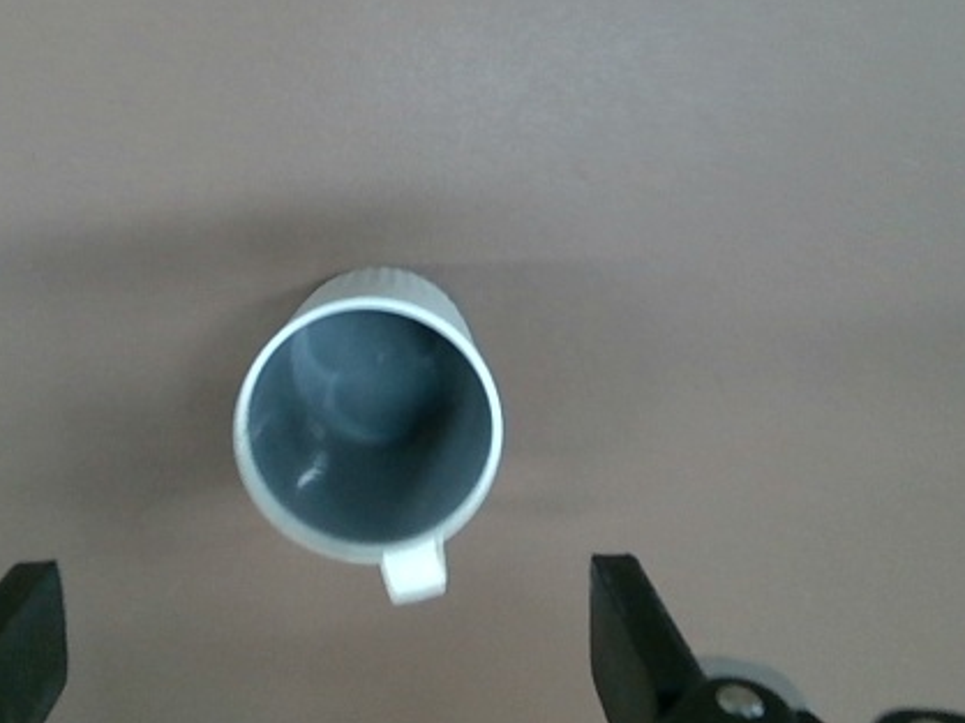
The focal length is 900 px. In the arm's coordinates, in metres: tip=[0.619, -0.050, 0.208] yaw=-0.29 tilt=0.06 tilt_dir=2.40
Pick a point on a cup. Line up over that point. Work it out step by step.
Cup: at (368, 423)
Going straight down, the gripper lands at: (380, 352)
Error right in the image: about -0.005 m
Error up in the image: about -0.030 m
Image right, in the arm's axes = (cos(yaw), sin(yaw)) = (cos(-0.29), sin(-0.29)) = (0.958, -0.286)
Image up, in the arm's axes = (-sin(yaw), cos(yaw)) = (0.286, 0.958)
Move = error right * image right + error up * image up = -0.005 * (0.958, -0.286) + (-0.030) * (0.286, 0.958) = (-0.013, -0.027) m
Target = tip + move = (0.619, -0.050) + (-0.013, -0.027) = (0.606, -0.077) m
Length of the move = sqrt((-0.013)^2 + (-0.027)^2) = 0.030 m
Lined up before moving (within 0.02 m)? 0.030 >= 0.02, so no
